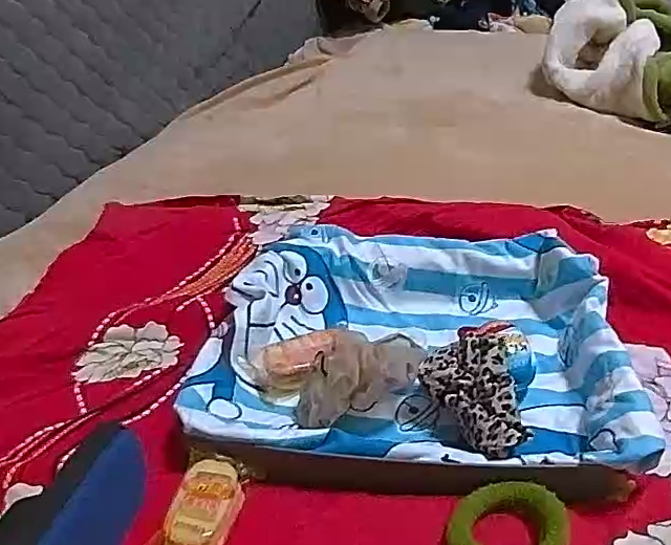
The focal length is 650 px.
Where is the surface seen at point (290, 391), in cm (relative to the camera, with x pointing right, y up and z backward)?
(-3.7, -9.6, -51.5)

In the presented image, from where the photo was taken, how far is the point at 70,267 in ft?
2.236

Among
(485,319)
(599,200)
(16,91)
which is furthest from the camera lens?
(16,91)

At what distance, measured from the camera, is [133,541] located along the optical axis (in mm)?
388

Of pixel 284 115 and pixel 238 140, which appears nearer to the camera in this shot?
pixel 238 140

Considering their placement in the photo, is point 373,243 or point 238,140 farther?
point 238,140

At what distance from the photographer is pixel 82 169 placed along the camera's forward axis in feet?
3.297

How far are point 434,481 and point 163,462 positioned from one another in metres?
0.199

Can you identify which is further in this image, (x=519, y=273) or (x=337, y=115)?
(x=337, y=115)

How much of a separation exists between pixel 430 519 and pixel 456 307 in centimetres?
23.5

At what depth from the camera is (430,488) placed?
41.1 centimetres

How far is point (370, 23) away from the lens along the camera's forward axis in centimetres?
187.5

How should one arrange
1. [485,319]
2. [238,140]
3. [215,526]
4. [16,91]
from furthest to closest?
[238,140] > [16,91] > [485,319] > [215,526]

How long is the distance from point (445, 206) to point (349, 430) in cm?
30.8

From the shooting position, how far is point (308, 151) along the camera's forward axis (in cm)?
96.2

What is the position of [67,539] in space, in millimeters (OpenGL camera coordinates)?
(-42, -41, -87)

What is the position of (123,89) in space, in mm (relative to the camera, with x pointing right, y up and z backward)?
(-392, 324, -1094)

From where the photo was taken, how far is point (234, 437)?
426 mm

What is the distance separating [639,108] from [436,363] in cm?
77.0

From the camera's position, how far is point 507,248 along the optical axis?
576 mm

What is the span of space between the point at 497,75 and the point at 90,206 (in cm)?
86.6

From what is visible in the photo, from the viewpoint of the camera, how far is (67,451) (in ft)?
1.482

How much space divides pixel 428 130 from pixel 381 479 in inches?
28.05
